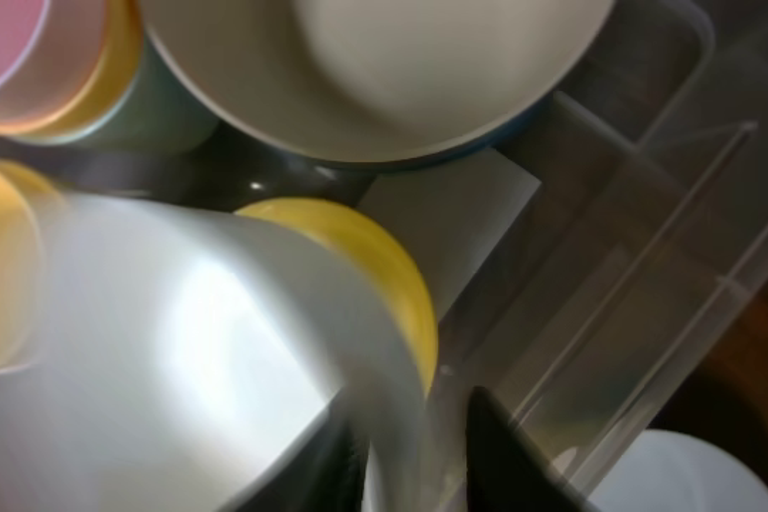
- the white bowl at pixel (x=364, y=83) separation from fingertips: 18 cm.
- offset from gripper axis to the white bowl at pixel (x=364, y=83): Left by 2 cm, then up by 5 cm.
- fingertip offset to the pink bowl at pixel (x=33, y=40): Left by 10 cm, then up by 7 cm, then forward by 7 cm.
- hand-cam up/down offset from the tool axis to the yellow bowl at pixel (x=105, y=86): Up by 6 cm.
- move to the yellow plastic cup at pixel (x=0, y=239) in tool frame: Left by 14 cm, then up by 1 cm, then forward by 7 cm.
